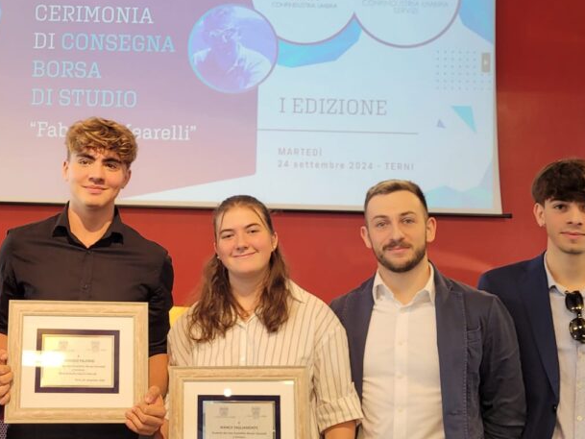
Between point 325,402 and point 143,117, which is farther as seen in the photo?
point 143,117

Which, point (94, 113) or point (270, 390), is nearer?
point (270, 390)

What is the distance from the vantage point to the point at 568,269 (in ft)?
9.56

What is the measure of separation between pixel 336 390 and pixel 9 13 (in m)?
3.86

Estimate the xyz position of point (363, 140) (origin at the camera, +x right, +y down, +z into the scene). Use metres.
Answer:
(0.45, -0.51, 5.41)

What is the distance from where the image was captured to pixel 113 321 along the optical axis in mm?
2391

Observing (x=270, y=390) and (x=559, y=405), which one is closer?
(x=270, y=390)

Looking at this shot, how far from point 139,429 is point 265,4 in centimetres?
370

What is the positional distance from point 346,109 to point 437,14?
2.87 ft

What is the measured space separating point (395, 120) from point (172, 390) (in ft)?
11.4

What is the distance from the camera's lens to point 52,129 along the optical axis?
5.16 m

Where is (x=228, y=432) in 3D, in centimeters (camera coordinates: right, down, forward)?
(-18, 59, 230)

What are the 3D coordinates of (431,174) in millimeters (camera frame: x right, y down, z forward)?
(883, -291, 5466)

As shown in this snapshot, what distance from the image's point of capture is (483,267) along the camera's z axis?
5662 mm

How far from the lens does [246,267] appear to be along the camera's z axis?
2.44 meters

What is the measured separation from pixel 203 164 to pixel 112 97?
0.73 m

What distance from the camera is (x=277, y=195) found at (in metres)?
5.35

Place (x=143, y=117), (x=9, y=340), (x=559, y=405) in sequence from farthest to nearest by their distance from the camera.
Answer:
(x=143, y=117) > (x=559, y=405) > (x=9, y=340)

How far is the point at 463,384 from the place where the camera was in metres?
2.50

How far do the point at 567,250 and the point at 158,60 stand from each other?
320 cm

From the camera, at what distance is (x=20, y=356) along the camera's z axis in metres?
2.32

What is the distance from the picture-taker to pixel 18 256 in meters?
2.49

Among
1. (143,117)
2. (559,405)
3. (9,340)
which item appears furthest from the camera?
(143,117)
